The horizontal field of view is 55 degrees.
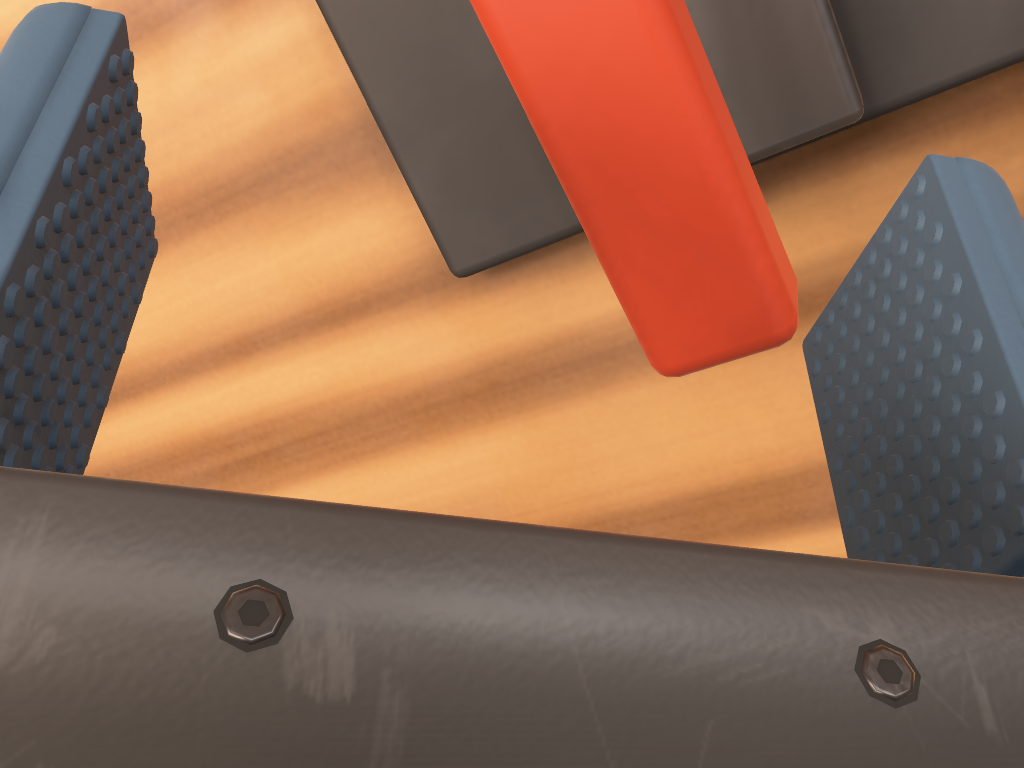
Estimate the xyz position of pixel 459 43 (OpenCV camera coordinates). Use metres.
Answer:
(-0.014, -0.092, 0.265)

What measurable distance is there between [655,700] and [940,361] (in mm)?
67

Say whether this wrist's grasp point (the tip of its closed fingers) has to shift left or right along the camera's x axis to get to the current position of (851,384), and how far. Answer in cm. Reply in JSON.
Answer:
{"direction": "right", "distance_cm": 4.5}

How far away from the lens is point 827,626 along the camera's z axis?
0.07m

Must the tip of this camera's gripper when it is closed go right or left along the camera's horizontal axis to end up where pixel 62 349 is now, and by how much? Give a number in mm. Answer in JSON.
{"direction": "left", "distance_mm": 47}

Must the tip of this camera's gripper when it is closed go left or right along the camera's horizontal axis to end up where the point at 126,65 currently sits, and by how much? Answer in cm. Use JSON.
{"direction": "left", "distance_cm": 4.4}

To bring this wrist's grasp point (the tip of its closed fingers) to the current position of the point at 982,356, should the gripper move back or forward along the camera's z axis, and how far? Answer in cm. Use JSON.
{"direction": "back", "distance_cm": 2.4}

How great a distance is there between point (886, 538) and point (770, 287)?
0.227ft

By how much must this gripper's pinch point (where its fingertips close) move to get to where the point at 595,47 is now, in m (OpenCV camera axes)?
(0.013, -0.031, 0.031)

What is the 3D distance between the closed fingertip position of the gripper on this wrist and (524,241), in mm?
157

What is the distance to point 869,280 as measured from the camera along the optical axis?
131mm

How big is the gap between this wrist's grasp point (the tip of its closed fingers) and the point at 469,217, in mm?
160

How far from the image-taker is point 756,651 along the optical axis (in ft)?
0.22

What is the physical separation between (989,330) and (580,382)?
21.5cm

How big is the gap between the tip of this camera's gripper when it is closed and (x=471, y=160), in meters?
0.15

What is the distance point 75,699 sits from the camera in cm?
5.7

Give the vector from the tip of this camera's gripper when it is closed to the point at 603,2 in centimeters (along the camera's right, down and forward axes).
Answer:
(1.4, -3.7, 2.7)

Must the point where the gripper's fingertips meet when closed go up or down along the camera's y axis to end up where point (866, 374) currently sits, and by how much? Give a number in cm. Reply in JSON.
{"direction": "down", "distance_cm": 2.2}

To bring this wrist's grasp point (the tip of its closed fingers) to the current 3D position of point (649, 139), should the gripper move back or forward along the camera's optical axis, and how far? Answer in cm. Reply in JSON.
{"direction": "forward", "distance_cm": 3.7}

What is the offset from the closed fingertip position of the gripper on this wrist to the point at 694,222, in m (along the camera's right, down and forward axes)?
(0.031, -0.005, 0.043)
